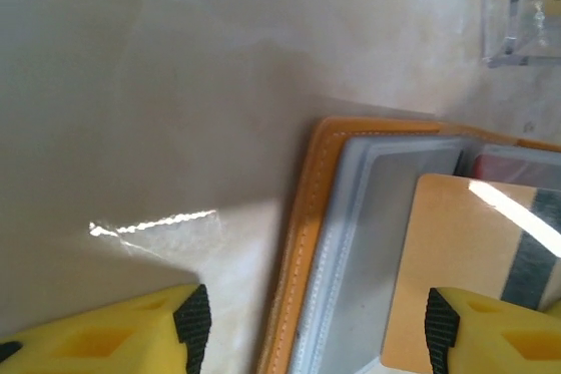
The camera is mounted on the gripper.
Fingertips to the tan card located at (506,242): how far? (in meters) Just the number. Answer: 0.069
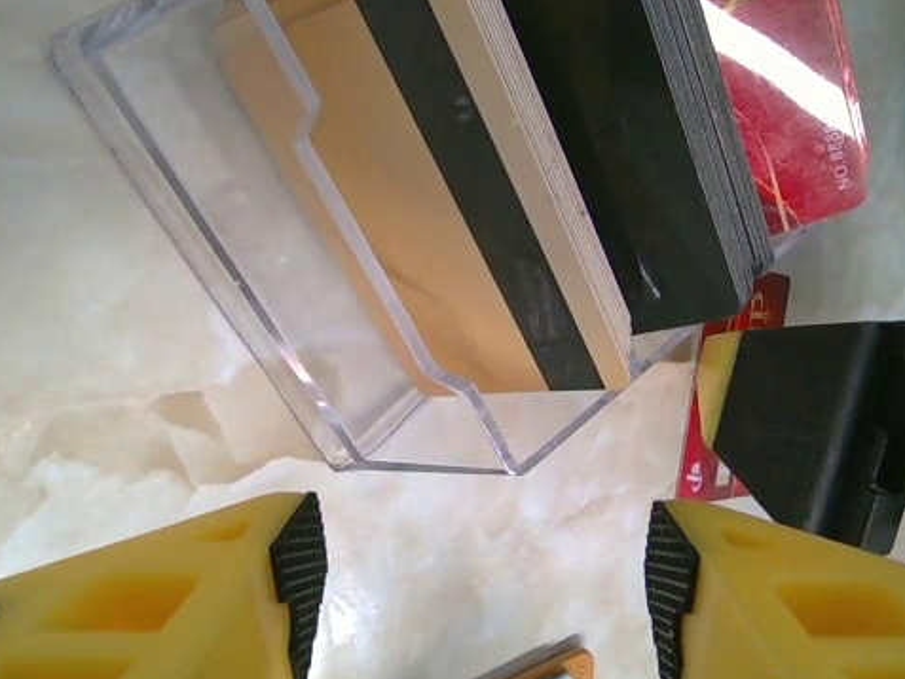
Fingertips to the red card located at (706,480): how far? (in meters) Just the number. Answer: 0.194
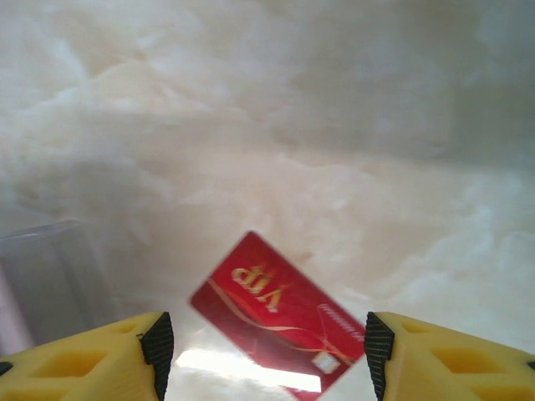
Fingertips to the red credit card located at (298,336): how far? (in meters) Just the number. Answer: 0.085
